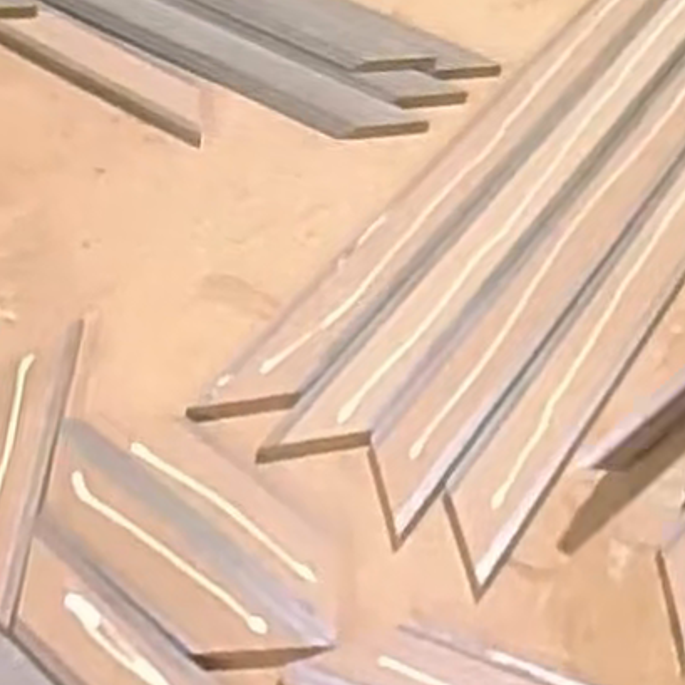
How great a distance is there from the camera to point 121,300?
0.766 m

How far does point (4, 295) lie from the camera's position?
2.522ft

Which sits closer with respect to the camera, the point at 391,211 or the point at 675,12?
the point at 391,211

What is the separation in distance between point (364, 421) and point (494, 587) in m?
0.115

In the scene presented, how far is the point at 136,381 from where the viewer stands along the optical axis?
71.9cm

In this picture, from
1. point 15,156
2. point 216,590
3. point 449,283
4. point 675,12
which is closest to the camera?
point 216,590

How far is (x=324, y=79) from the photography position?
2.959 ft

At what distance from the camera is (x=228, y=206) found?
0.821 m

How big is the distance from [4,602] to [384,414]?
208 mm

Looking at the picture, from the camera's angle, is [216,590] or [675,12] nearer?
[216,590]

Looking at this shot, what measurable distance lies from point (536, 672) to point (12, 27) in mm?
595

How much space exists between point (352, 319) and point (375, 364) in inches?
1.48

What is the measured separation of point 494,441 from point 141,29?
0.440 meters

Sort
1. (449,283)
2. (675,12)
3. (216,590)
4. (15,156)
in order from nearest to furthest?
(216,590) < (449,283) < (15,156) < (675,12)

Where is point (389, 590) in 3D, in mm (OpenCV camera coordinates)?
(23, 117, 637)

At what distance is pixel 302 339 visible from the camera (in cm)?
74.0

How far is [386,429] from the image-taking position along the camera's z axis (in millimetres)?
697

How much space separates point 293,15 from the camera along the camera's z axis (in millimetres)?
947

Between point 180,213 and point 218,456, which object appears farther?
point 180,213

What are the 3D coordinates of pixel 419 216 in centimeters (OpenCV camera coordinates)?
(4.8, -7.9, 81.0)

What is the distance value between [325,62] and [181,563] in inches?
16.29

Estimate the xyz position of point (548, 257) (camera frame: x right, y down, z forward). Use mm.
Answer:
(126, -52, 785)

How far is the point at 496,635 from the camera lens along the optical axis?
24.50 inches
